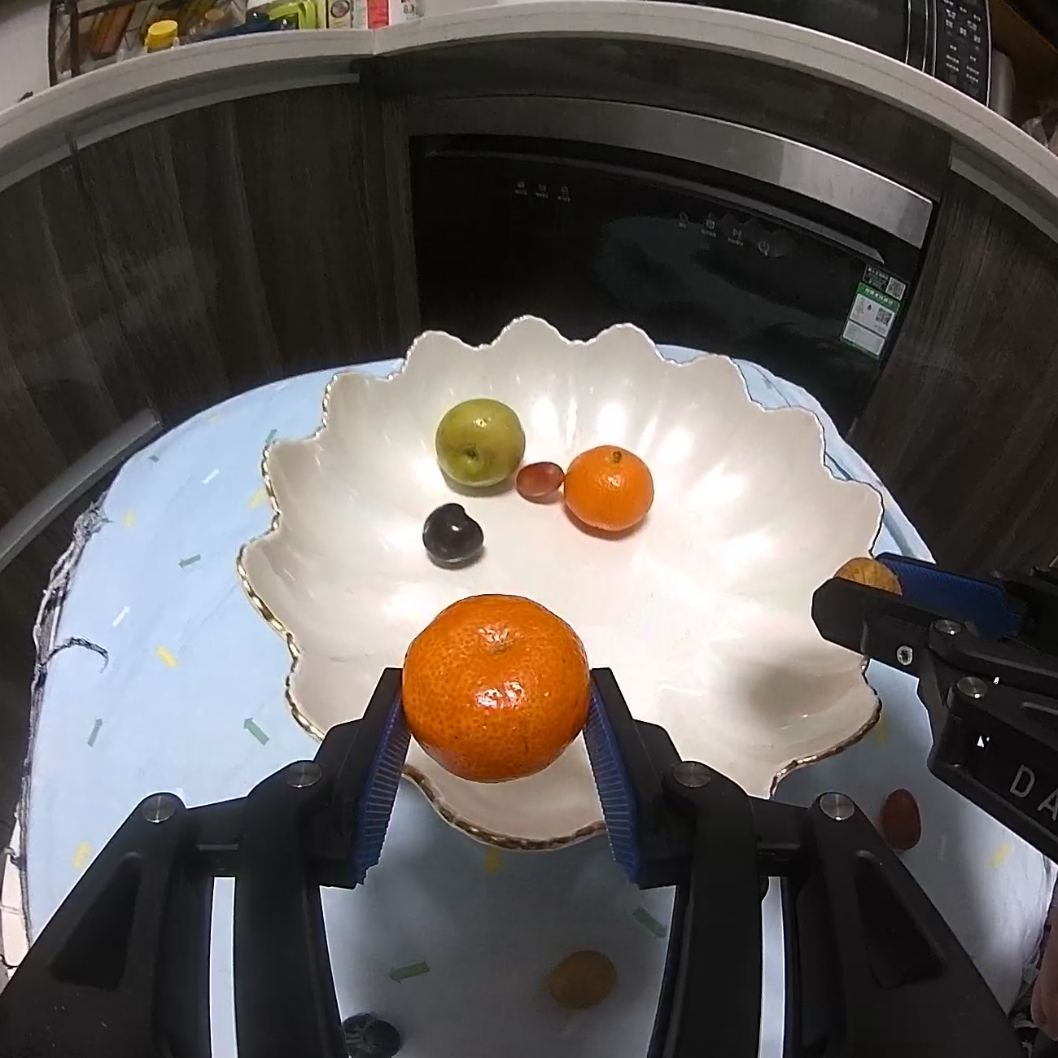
nearer item, the small yellow-orange fruit at (582, 979) vs the dishwasher: the small yellow-orange fruit
estimated 3D distance, the green fruit at (480, 442) to the white scalloped bowl at (771, 504): 16 centimetres
estimated depth of the green fruit at (480, 442): 25 centimetres
the green fruit at (480, 442) width, estimated: 5 centimetres
the dark plum physical width: 3 centimetres
